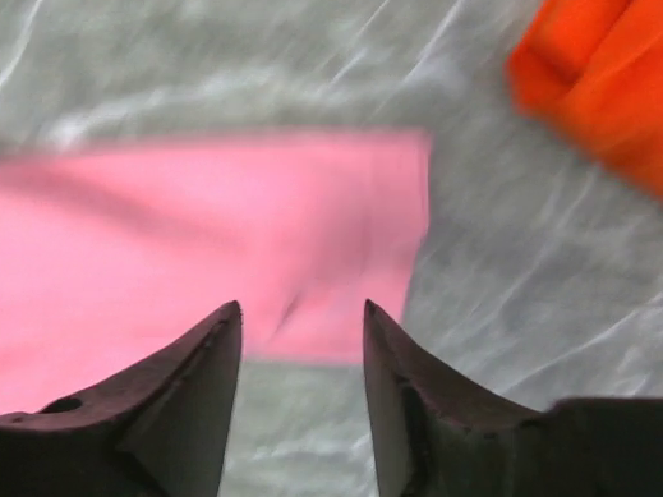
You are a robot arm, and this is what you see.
Prompt: What depth would a depth sensor at the camera report for the point at column 434, row 219? No need to be exact. Don't use digits.
Response: Twenty-two centimetres

Prompt: The point at column 332, row 282 is how far from the camera? No need to be exact. Don't use digits.
Response: Twenty-two centimetres

Prompt: Estimate the distance between the camera and the point at column 579, row 320. No need to be exact. Don't use digits.
Response: Twenty-five centimetres

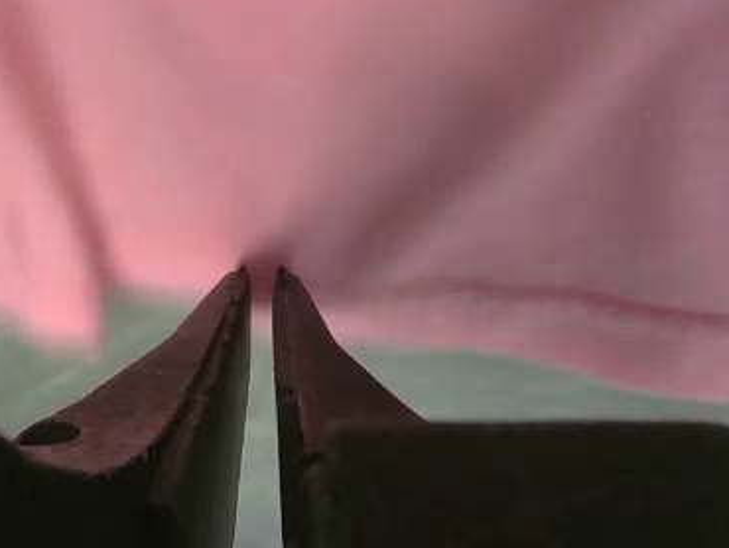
Prompt: What depth would a depth sensor at the camera report for the point at column 408, row 170? No need to be exact. Don't use digits.
Response: Fourteen centimetres

Prompt: The point at column 148, row 456 is how far from the camera? No need to be exact. Don't use digits.
Response: Seven centimetres

Prompt: Estimate the distance between the camera and the point at column 672, row 52. No need to be exact. Don't use digits.
Response: Eleven centimetres

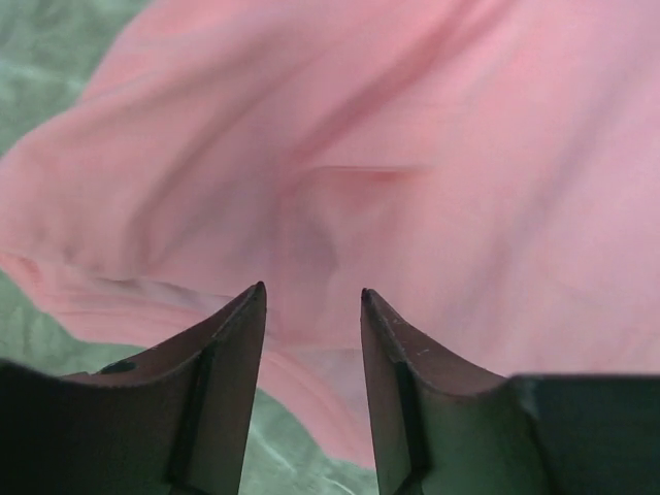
Prompt: What depth would a depth sensor at the camera report for the point at column 376, row 135? No need to be exact. Don't use digits.
Response: Seventeen centimetres

Prompt: The point at column 290, row 304 is how far from the camera? No need to be exact. Don't use digits.
Response: Nineteen centimetres

Prompt: Estimate the distance between the camera and the point at column 654, row 142. No need to be exact. Don't use digits.
Response: Twenty centimetres

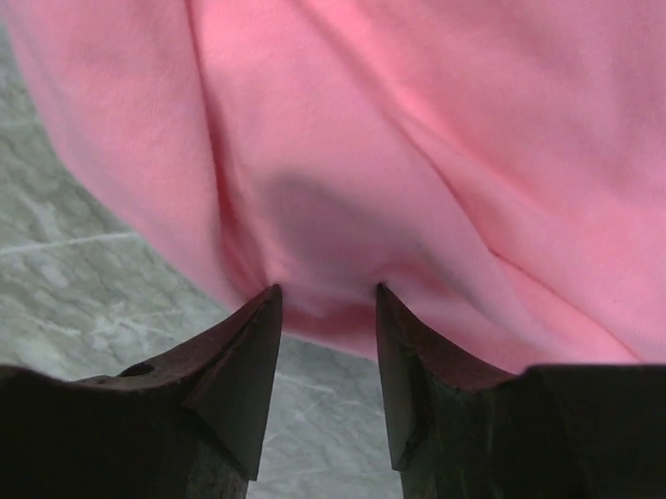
Prompt: What depth would a depth sensor at the camera report for the point at column 53, row 279? No need to be exact. Don't use digits.
Response: Fourteen centimetres

Prompt: The point at column 223, row 386 is how far from the camera? No need to be exact. Don't use digits.
Response: Eight centimetres

Prompt: Estimate the distance between the camera and the point at column 326, row 176. No need to be exact. Don't use digits.
Response: Ten centimetres

